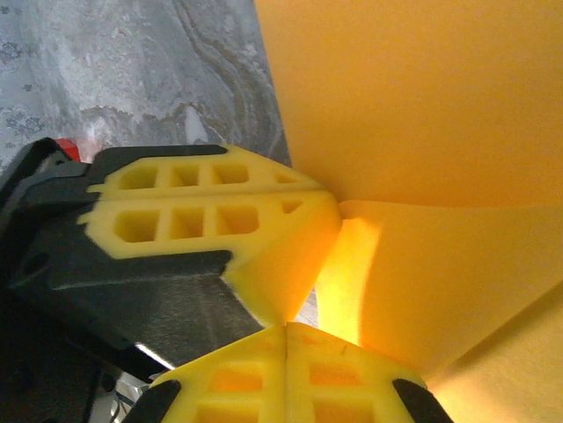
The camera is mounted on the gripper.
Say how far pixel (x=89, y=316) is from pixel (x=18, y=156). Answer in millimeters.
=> I'd say 69 mm.
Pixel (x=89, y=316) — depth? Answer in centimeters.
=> Close to 8 cm.
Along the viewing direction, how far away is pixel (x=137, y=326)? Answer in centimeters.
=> It's roughly 8 cm from the lens.
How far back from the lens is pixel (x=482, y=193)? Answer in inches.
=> Around 3 in.
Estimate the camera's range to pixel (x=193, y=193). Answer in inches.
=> The depth is 4 in.
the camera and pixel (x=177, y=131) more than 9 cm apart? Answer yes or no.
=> yes
